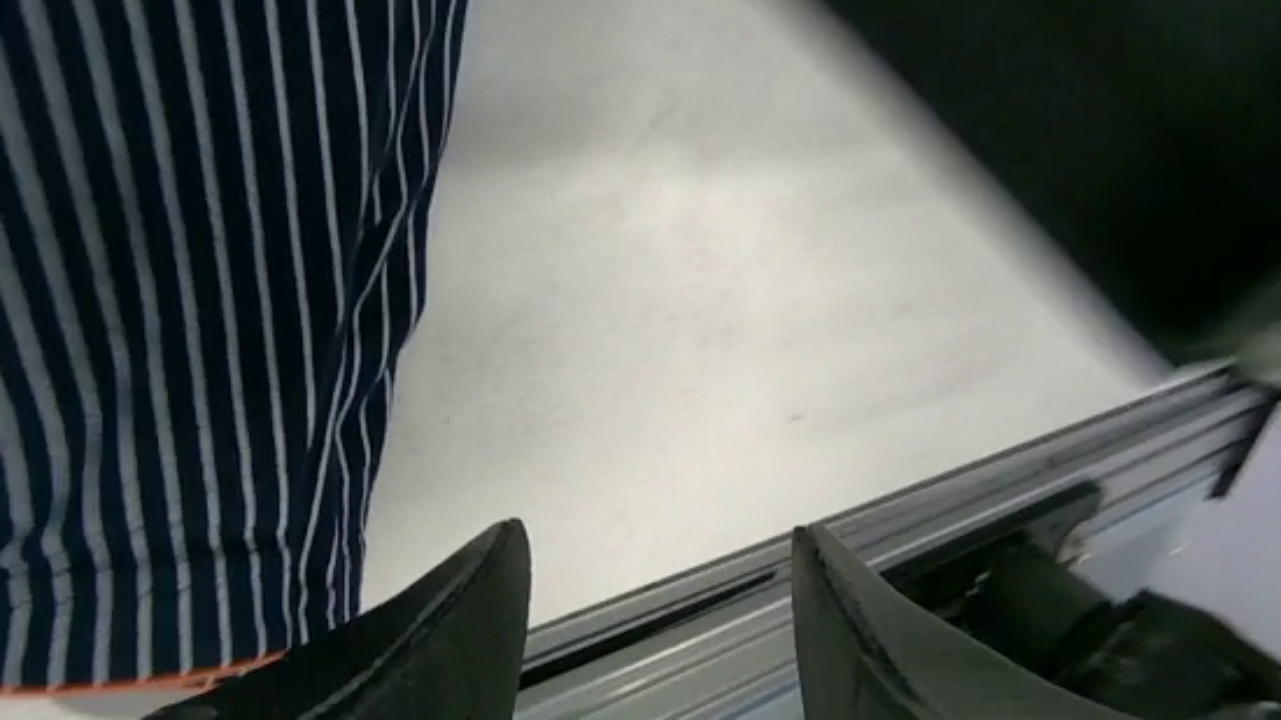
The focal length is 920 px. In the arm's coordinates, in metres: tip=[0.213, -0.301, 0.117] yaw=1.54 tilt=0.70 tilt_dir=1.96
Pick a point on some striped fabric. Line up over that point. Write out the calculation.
Striped fabric: pixel (203, 52)
Where the gripper would land: (421, 310)
Offset right in the image ≈ -0.033 m
Offset up in the image ≈ 0.065 m
Image right, in the arm's axes = (cos(yaw), sin(yaw)) = (cos(1.54), sin(1.54)) = (0.031, 1.000)
Image up, in the arm's axes = (-sin(yaw), cos(yaw)) = (-1.000, 0.031)
Move = offset right · image right + offset up · image up = -0.033 · (0.031, 1.000) + 0.065 · (-1.000, 0.031) = (-0.066, -0.031) m
Goal = tip + move = (0.213, -0.301) + (-0.066, -0.031) = (0.147, -0.332) m
Distance to move = √((-0.066)² + (-0.031)²) = 0.073 m
Lined up before moving (within 0.02 m)? 0.073 ≥ 0.02, so no
